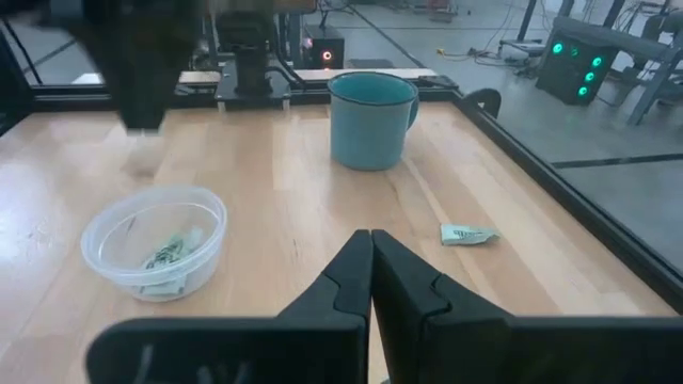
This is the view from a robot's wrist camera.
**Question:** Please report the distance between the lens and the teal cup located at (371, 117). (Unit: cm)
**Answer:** 40.1 cm

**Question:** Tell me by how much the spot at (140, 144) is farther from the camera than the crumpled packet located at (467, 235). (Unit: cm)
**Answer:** 12.5 cm

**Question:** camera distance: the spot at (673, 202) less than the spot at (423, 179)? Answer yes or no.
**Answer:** No

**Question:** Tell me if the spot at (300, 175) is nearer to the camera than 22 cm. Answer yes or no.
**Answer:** No

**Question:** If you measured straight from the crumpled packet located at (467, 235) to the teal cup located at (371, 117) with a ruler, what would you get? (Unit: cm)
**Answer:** 16.7 cm

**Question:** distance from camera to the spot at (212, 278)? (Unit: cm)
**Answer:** 30.3 cm

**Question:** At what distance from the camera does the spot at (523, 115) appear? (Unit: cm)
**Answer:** 273.3 cm

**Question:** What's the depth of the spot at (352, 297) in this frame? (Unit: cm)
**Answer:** 6.4 cm

